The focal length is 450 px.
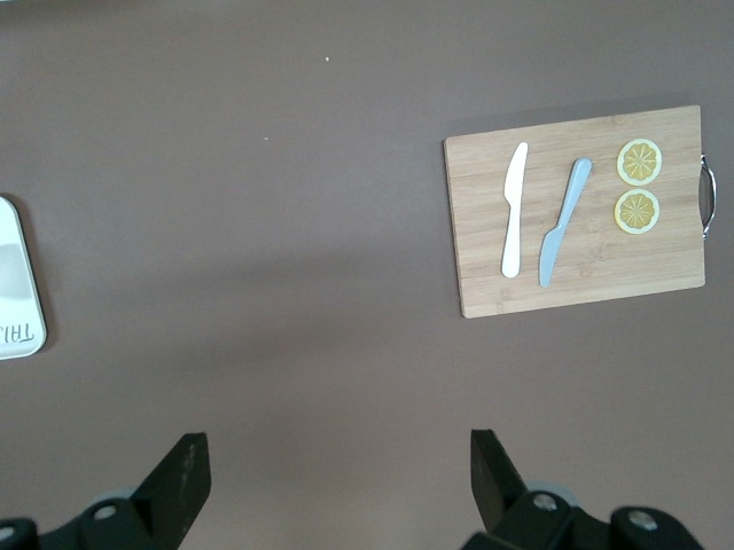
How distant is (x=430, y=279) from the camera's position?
59.9 cm

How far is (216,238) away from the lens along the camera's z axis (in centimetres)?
59.0

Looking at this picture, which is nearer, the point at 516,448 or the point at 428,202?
the point at 428,202

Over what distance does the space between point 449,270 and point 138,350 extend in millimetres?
440

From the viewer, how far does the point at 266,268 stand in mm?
596

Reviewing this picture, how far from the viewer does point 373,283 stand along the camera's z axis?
23.60 inches

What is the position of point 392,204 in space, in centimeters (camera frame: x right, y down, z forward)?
(3.0, -9.5, 58.5)

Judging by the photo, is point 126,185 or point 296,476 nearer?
point 126,185

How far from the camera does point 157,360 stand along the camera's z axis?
2.006 ft

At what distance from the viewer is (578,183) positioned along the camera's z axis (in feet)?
1.865

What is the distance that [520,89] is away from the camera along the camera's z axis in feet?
1.860

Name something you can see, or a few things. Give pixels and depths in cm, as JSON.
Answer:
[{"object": "tray", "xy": [15, 287], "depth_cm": 59.4}]

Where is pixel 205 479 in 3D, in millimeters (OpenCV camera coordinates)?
(-56, 69, 149)

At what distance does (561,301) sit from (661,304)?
0.145 metres

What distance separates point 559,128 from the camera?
561 millimetres

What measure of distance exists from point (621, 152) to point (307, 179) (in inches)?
15.99

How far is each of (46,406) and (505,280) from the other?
66.0cm
